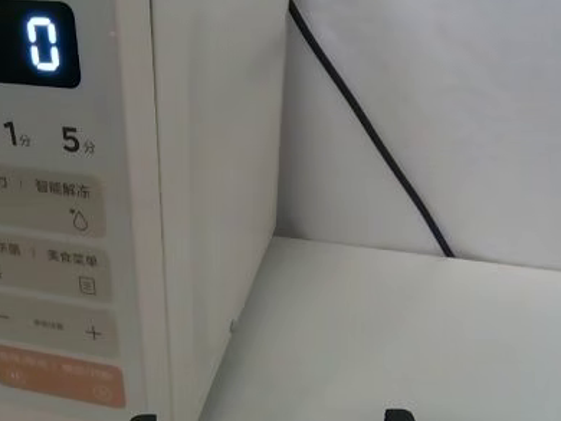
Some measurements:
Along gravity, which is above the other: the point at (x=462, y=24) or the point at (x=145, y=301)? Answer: point at (x=462, y=24)
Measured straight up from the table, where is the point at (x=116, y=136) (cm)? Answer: 19.5
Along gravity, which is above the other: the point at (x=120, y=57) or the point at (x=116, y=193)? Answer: point at (x=120, y=57)
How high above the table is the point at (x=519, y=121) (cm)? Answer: 12.8
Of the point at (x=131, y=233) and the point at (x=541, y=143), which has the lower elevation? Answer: point at (x=541, y=143)
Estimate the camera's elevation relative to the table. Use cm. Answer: 25.1
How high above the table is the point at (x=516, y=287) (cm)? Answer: 0.0
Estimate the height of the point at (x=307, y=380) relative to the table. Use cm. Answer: 0.0
